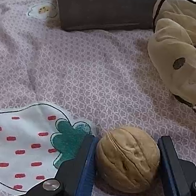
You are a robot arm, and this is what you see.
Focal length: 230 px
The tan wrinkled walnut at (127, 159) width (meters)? Somewhere near 0.031 meters.
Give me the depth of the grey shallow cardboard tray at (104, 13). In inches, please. Its depth is about 7.5 inches.
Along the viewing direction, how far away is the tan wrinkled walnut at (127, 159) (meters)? I'd say 0.100 meters.
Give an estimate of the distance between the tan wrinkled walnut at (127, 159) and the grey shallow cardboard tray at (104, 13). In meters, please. Roughly 0.136 meters in a straight line.
